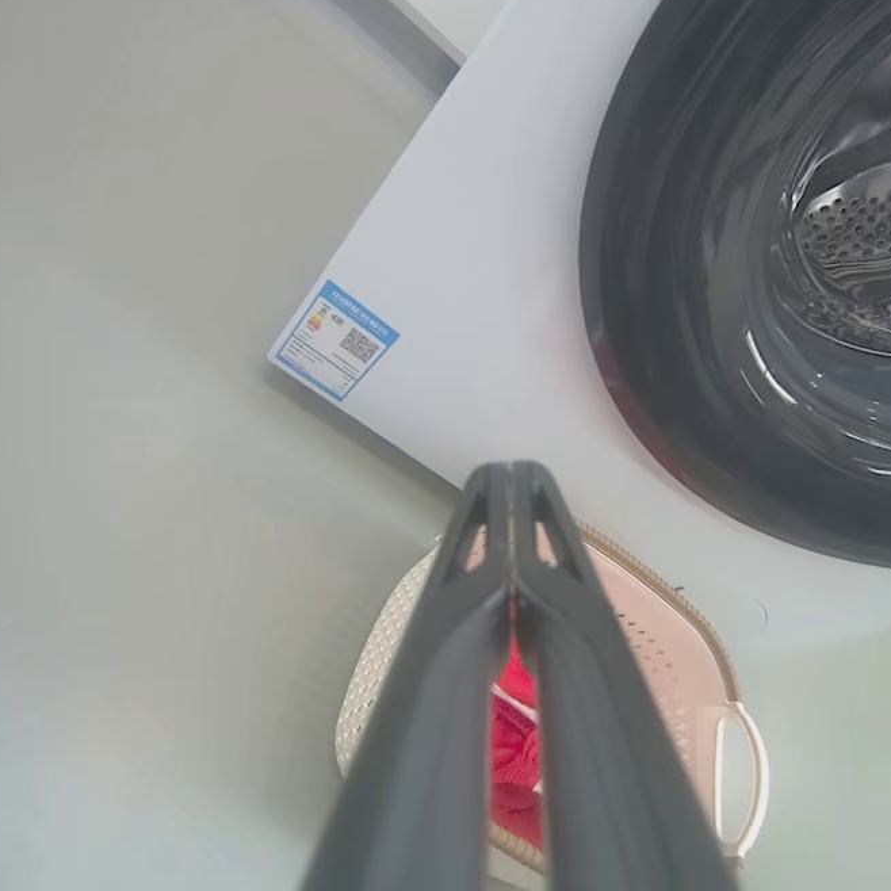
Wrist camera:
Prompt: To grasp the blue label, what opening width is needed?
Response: The span of the blue label from edge to edge is 7.0 cm.

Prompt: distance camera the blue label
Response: The blue label is at a depth of 54.4 cm.

